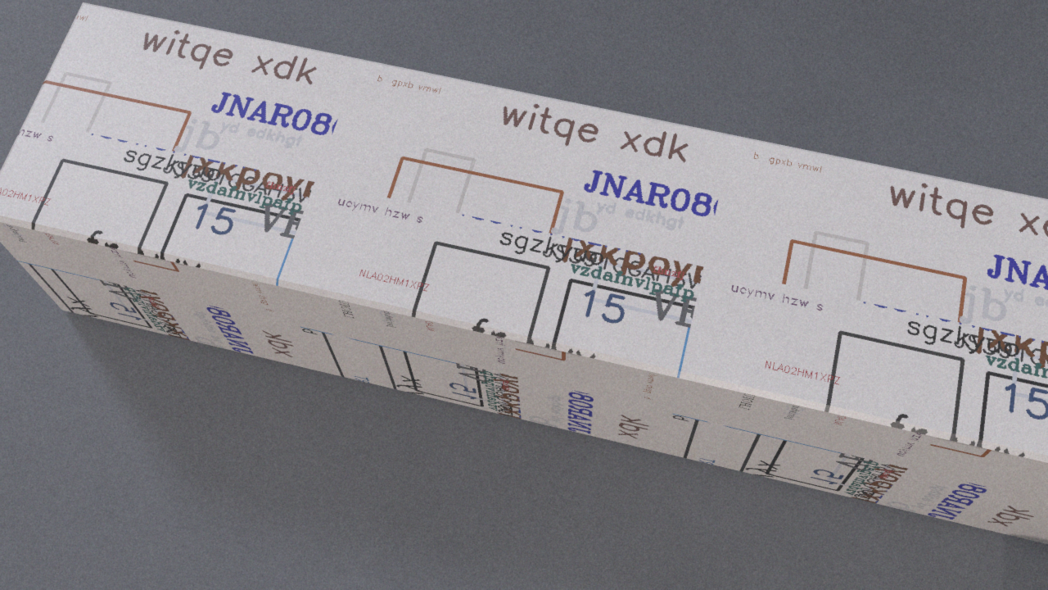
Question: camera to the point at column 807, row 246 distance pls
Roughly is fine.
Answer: 0.19 m

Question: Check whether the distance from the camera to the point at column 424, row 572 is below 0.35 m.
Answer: yes

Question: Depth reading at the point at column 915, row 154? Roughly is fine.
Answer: 0.24 m

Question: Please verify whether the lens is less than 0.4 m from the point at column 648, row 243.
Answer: yes

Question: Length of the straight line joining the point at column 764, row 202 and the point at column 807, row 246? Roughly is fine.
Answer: 0.01 m

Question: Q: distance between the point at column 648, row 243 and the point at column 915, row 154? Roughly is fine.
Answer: 0.08 m

